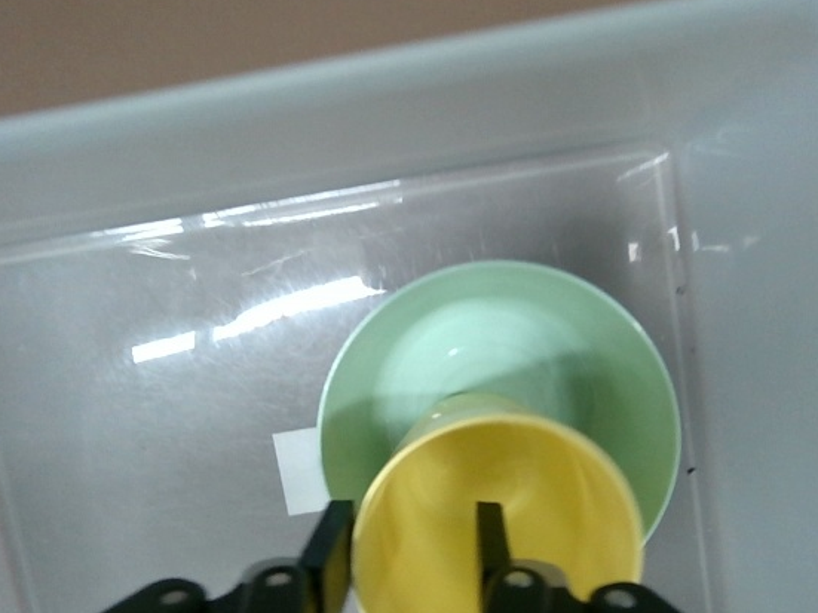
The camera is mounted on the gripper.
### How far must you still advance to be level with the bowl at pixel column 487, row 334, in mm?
The approach depth from the fingertips to the bowl at pixel column 487, row 334 is about 69 millimeters.

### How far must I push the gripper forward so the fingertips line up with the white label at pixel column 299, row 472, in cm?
Moving straight along its axis, the tool tip reaches the level of the white label at pixel column 299, row 472 after 7.2 centimeters.

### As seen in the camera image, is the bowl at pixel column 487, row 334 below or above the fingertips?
In the camera image, the bowl at pixel column 487, row 334 is above the fingertips.

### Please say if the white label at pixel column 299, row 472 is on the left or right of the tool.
With respect to the fingers, the white label at pixel column 299, row 472 is located on the left.

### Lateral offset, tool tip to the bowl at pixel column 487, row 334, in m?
Lining my fingers up with the bowl at pixel column 487, row 334 takes a sideways move of 0.026 meters to the right.

